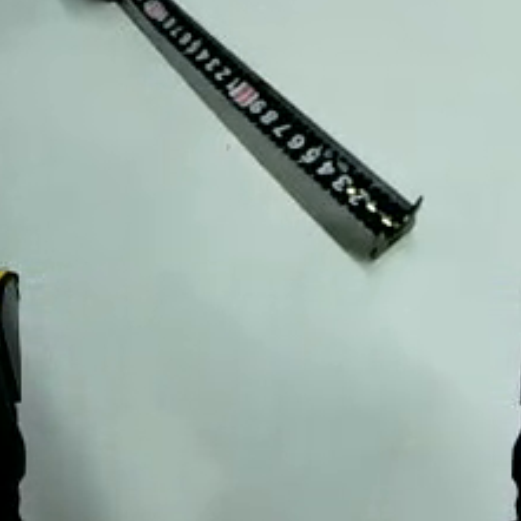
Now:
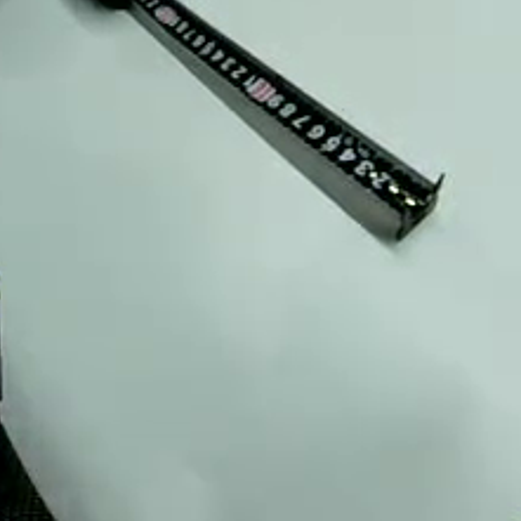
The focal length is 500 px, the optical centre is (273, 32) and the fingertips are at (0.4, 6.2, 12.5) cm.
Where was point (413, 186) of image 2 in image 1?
[391, 206]
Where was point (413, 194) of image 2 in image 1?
[390, 214]
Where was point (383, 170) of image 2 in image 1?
[361, 187]
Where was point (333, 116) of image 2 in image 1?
[314, 127]
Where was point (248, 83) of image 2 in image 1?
[231, 86]
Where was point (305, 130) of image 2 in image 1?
[285, 140]
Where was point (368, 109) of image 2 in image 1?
[352, 120]
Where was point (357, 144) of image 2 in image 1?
[336, 158]
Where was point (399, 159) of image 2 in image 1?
[378, 176]
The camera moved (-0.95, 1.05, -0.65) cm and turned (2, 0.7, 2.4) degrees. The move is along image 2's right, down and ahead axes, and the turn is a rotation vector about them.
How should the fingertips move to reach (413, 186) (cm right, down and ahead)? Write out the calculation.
Match in image 1: (391, 206)
Lens distortion: large, but it has little effect on this depth
Corrected for the turn = (391, 206) rotated by (-2, -0.7, -2.4) degrees = (394, 220)
Disparity in y = 220 - 186 = 34 px
Pixels from centre = 220 - 32 = 188 px
Depth = (focal length * move down - pixels from centre * move ahead) / disparity = (500 * 1.05 - 188 * (-0.65)) / 34 = (525 - (-122.2)) / 34 = 647.2 / 34 = 19.0 cm
Right of the camera ≈ 5.7 cm
Down from the camera ≈ 6.2 cm
From the fingertips = (right, down, depth) - fingertips = (5.7, 6.2, 19.0) - (0.4, 6.2, 12.5) = (5.3, 0.0, 6.5) cm
Between the fingers? no
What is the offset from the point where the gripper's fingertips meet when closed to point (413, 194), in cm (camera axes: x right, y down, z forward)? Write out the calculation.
Match in image 1: (390, 214)
Lens distortion: large, but it has little effect on this depth
Corrected for the turn = (390, 214) rotated by (-2, -0.7, -2.4) degrees = (393, 228)
Disparity in y = 228 - 194 = 34 px
Pixels from centre = 228 - 32 = 196 px
Depth = (focal length * move down - pixels from centre * move ahead) / disparity = (500 * 1.05 - 196 * (-0.65)) / 34 = (525 - (-127.4)) / 34 = 652.4 / 34 = 19.2 cm
Right of the camera ≈ 5.7 cm
Down from the camera ≈ 6.7 cm
From the fingertips = (right, down, depth) - fingertips = (5.7, 6.7, 19.2) - (0.4, 6.2, 12.5) = (5.3, 0.5, 6.7) cm
Between the fingers? no
